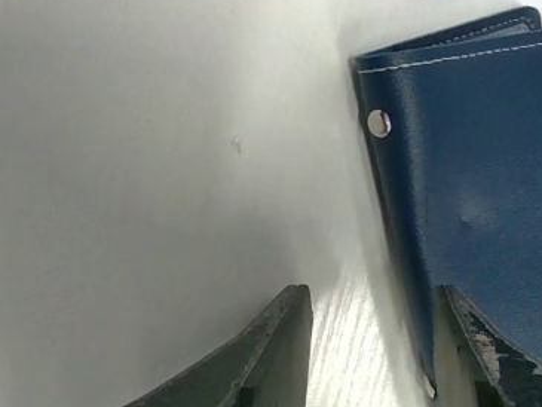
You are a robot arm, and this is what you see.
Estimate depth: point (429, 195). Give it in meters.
roughly 0.155 m
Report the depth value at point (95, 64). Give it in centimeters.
roughly 12.9 cm
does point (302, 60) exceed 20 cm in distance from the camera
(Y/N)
N
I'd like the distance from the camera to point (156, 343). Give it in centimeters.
roughly 13.7 cm
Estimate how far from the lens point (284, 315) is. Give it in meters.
roughly 0.120 m
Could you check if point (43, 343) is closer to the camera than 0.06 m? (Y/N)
N
